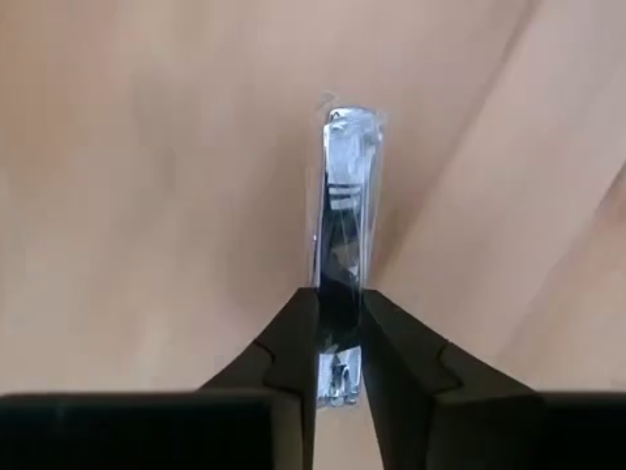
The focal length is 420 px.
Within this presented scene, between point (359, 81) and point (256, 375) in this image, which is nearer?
point (256, 375)

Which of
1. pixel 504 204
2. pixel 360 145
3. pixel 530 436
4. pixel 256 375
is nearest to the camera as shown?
pixel 530 436

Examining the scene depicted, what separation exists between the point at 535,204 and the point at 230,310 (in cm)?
9.6

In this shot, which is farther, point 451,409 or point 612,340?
point 612,340

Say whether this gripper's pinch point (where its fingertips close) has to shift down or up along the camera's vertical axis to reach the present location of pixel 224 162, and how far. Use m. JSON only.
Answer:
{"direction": "up", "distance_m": 0.040}

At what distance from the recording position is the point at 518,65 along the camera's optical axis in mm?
117

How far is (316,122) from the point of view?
116 millimetres

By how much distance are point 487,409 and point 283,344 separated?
0.124ft

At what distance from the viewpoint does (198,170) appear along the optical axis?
0.383 feet

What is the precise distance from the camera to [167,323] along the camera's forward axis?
12.5cm

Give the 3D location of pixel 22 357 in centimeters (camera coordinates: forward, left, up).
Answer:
(12.4, 8.8, -3.7)

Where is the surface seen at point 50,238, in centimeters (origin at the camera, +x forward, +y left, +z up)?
(11.7, 7.5, -0.1)

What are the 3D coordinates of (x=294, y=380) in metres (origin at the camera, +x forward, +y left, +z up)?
(0.063, 0.003, -0.022)

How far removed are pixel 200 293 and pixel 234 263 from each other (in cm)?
1.4

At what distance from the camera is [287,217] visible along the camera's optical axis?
12.1 cm

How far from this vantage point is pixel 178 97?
0.112 m

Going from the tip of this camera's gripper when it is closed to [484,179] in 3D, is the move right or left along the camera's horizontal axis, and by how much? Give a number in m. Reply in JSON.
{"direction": "right", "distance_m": 0.042}

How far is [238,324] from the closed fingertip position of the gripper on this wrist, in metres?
0.035

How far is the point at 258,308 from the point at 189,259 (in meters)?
0.025

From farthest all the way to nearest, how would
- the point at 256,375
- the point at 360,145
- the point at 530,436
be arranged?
the point at 360,145 > the point at 256,375 > the point at 530,436

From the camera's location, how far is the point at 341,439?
137 millimetres

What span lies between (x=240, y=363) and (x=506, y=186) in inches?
3.74

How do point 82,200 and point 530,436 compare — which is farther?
point 82,200

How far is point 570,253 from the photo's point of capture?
0.130 meters

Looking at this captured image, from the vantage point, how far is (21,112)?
0.361ft

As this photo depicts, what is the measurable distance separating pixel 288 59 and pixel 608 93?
0.090 meters

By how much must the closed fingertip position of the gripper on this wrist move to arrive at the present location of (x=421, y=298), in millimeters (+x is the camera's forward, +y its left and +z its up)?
(20, -26, 1)
